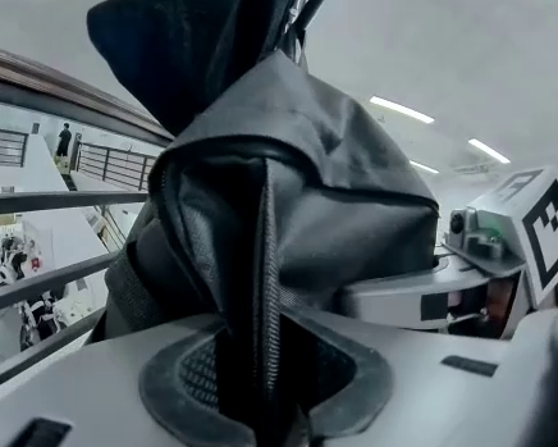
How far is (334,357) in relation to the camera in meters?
0.065

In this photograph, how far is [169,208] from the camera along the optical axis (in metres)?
0.087

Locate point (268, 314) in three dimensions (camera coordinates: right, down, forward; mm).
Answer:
(-5, 45, 91)

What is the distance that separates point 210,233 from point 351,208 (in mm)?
88

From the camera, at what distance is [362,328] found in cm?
7.5

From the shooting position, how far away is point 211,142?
0.298 ft

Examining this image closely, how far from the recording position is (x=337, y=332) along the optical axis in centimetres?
7.5

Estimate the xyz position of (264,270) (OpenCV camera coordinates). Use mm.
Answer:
(-7, 24, 97)

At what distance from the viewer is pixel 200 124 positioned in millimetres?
91

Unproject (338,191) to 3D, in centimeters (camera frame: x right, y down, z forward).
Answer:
(3.8, -2.0, 12.0)

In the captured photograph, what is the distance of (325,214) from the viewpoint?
0.386 feet

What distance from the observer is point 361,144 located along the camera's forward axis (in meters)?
0.130

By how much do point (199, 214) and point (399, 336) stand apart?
104 millimetres

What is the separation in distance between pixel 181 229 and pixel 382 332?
0.333ft

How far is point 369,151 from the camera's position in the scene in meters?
0.130

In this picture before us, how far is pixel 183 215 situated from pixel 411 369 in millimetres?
110

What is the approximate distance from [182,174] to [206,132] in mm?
26
